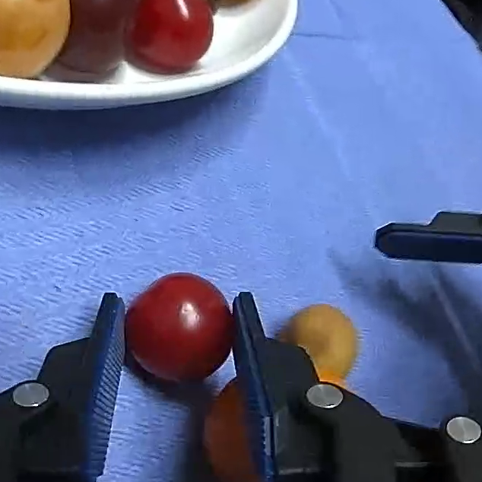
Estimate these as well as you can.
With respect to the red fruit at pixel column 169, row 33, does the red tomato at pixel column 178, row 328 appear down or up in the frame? down
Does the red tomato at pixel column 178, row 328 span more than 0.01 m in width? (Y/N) Y
